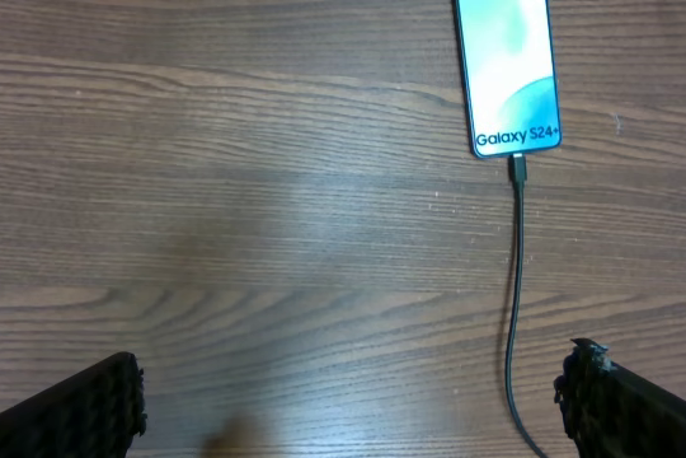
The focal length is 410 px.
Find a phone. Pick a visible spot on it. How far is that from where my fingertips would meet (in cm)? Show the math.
Where the fingertips would meet: pixel (336, 375), depth ≈ 9.5 cm
Phone: pixel (507, 76), depth ≈ 32.4 cm
Forward = object depth − fingertip depth = 32.4 − 9.5 = 22.9 cm
Right of the fingertips ≈ 13.3 cm
Down from the fingertips ≈ -15.4 cm
Straight-line distance = √(forward² + right² + down²) = √(22.9² + 13.3² + (-15.4)²) = 30.6 cm
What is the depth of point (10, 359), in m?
0.297
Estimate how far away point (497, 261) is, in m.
0.340
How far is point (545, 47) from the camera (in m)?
0.326
